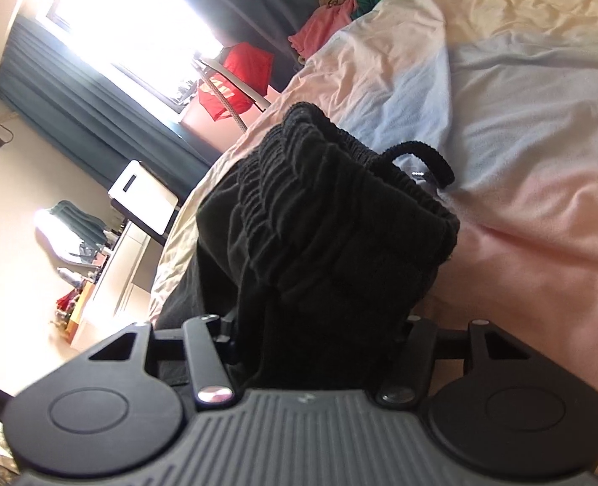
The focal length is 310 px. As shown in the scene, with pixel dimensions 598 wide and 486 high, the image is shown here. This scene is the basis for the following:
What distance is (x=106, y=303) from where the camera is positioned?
4.279 ft

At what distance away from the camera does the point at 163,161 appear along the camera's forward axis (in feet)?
6.446

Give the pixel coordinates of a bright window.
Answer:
(134, 24)

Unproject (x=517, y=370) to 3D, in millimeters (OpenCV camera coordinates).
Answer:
(50, 30, 55)

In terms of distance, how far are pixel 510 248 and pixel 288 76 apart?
5.556 feet

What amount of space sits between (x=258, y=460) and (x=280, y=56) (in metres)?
1.816

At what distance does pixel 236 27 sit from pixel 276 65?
1.079 feet

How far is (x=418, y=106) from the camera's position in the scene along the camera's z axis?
29.8 centimetres

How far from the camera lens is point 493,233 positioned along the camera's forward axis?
0.172 m

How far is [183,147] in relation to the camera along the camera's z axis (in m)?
1.918

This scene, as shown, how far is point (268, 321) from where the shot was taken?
0.092 metres

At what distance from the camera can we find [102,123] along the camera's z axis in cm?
178.7

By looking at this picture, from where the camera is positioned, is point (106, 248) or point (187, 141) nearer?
point (106, 248)

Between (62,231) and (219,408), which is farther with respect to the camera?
(62,231)

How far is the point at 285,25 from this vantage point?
1.437 meters

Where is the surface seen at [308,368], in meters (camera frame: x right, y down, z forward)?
(0.003, 0.039, 0.093)

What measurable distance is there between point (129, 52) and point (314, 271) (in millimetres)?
2309

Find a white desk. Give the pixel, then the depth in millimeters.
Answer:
(134,238), 1649 millimeters

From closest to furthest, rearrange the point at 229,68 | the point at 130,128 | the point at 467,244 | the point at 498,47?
the point at 467,244
the point at 498,47
the point at 229,68
the point at 130,128

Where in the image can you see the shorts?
(324, 230)
